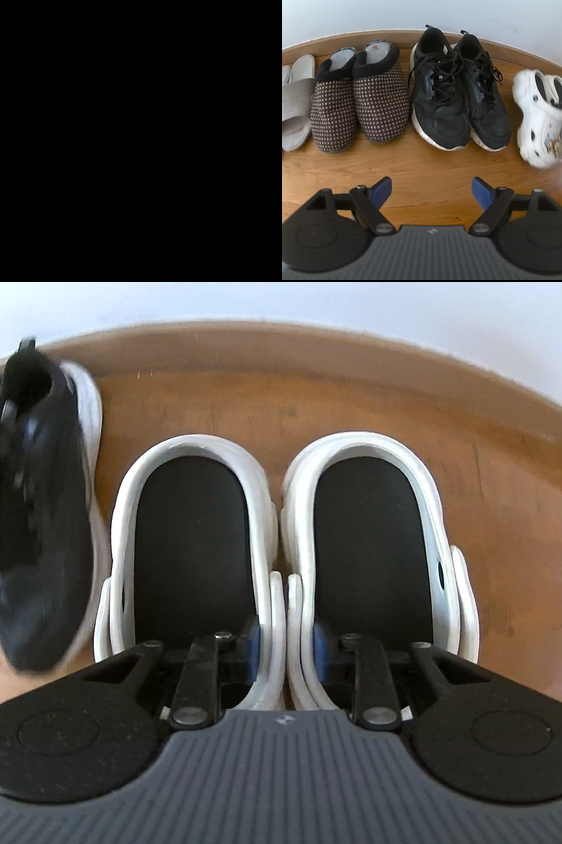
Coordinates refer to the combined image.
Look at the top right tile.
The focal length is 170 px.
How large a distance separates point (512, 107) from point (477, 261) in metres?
0.423

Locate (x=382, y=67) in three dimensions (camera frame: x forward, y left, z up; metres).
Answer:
(0.255, 0.071, 0.125)

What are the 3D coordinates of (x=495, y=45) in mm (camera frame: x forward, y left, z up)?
(368, -205, 270)

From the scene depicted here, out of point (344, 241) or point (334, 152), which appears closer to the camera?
point (344, 241)

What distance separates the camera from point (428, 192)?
0.286 metres

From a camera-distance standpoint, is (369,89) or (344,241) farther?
(369,89)

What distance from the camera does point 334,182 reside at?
0.270 metres

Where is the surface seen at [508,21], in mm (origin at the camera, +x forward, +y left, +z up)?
(287, -217, 304)

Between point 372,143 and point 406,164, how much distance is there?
7.5 centimetres

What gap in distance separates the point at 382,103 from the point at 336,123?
0.281 ft

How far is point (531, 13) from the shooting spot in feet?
0.784

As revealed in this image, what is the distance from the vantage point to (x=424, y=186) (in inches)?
11.34

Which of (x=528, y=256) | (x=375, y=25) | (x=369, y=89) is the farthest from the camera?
(x=375, y=25)

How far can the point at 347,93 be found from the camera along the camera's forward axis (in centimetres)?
25.4

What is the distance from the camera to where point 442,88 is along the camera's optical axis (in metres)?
0.267

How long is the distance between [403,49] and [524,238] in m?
0.433

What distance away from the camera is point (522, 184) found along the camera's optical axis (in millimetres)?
310

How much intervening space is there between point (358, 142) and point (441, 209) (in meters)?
0.202

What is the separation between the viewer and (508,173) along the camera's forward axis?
312mm

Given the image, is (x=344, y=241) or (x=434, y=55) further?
(x=434, y=55)

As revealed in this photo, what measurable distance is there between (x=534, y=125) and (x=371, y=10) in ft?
1.395

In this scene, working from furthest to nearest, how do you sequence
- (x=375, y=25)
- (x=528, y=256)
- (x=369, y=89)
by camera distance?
(x=375, y=25) → (x=369, y=89) → (x=528, y=256)

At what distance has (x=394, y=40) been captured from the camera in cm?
34.5
